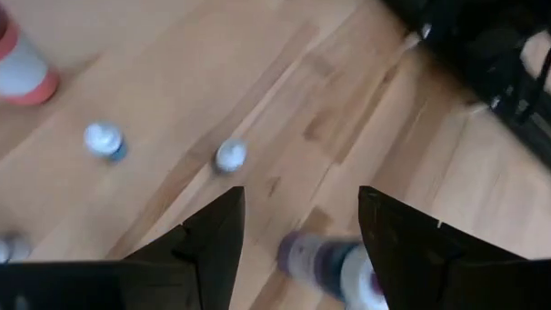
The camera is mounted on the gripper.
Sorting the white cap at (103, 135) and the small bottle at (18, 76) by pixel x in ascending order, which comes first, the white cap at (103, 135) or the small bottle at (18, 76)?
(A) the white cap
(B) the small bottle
B
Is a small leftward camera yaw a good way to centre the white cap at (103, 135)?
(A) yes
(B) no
A
